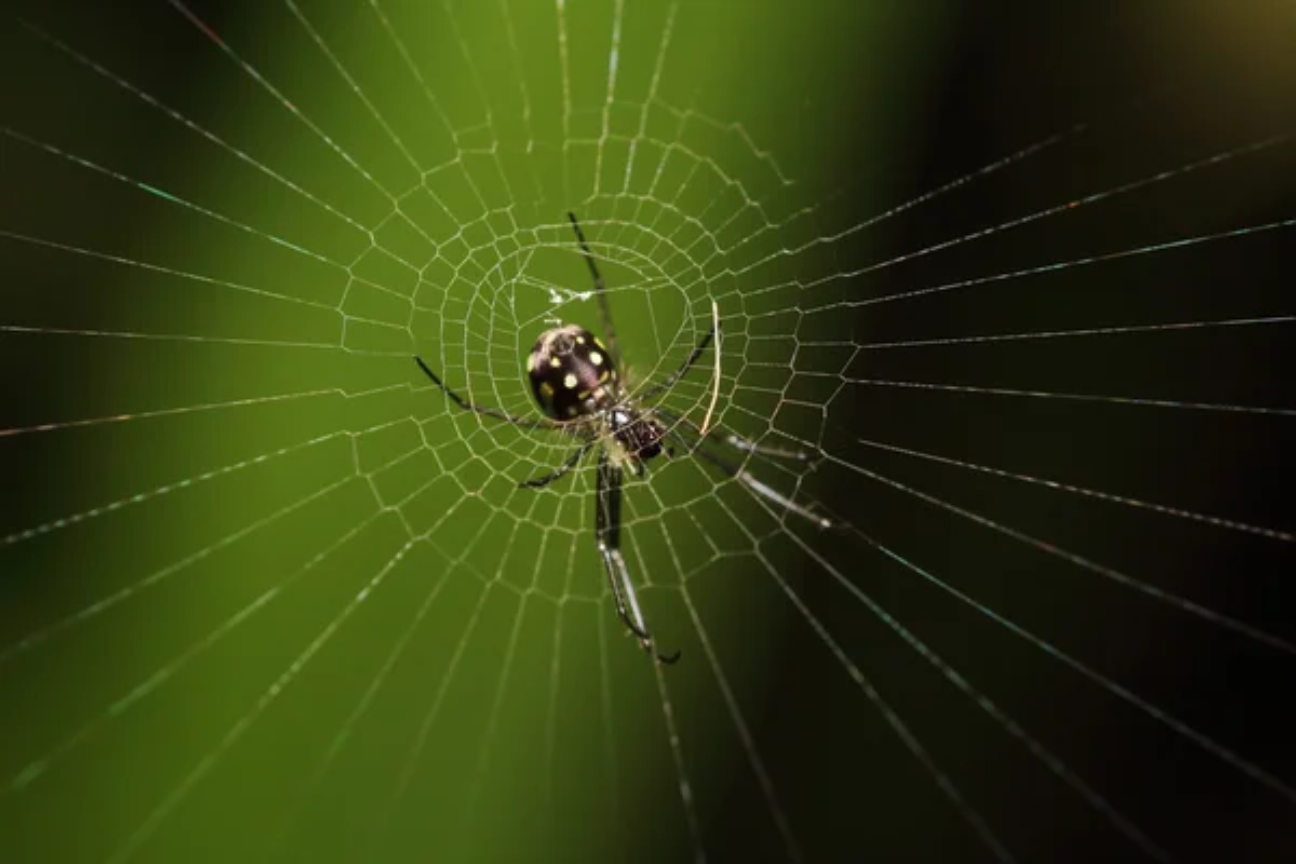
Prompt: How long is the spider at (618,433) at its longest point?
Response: 2.6 centimeters

